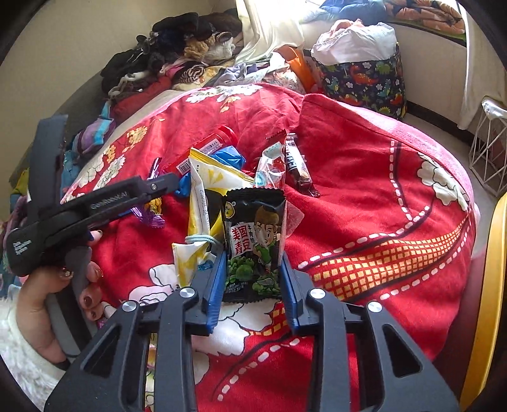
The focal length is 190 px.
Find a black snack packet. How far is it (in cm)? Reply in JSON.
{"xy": [252, 213], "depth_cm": 11.2}
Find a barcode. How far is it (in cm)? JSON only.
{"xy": [183, 168], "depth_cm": 19.6}
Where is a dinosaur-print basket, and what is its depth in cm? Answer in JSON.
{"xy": [374, 85], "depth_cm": 66.3}
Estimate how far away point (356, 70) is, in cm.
65.3
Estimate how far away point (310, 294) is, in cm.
7.7
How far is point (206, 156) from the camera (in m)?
0.159
